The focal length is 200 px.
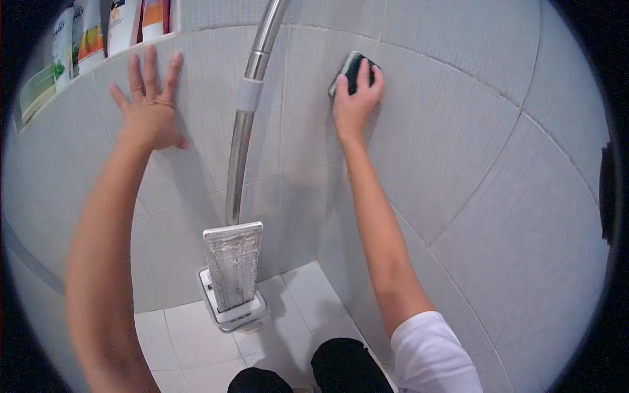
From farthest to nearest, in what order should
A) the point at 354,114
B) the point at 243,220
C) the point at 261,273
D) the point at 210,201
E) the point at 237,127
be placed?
1. the point at 261,273
2. the point at 243,220
3. the point at 210,201
4. the point at 354,114
5. the point at 237,127

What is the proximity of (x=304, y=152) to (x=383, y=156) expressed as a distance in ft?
0.544

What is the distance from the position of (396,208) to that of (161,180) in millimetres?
459

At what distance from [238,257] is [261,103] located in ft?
0.866

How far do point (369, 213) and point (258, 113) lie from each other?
238 millimetres

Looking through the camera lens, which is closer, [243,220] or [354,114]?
[354,114]

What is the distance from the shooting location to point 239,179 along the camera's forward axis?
10.14 inches

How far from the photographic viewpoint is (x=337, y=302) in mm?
765

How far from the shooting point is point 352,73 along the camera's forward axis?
0.292m

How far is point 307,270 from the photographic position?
34.33 inches

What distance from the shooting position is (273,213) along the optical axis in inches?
20.35

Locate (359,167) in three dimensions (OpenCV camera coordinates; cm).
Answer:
(8.0, -4.1, 30.8)

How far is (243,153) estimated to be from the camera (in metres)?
0.236

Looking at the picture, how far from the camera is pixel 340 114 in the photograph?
0.999 ft

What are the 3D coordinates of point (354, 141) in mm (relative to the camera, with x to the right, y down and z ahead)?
(72, -83, 308)

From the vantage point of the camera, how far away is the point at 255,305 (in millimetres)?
428

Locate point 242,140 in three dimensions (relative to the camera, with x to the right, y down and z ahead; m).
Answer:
(-0.079, -0.063, 0.224)

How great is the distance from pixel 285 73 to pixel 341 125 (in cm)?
12.4

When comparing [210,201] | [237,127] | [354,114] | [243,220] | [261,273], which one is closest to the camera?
[237,127]

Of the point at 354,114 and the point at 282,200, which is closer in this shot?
the point at 354,114

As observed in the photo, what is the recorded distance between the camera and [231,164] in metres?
0.238

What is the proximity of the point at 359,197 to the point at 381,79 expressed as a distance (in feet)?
0.722

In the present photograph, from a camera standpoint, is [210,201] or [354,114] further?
[210,201]
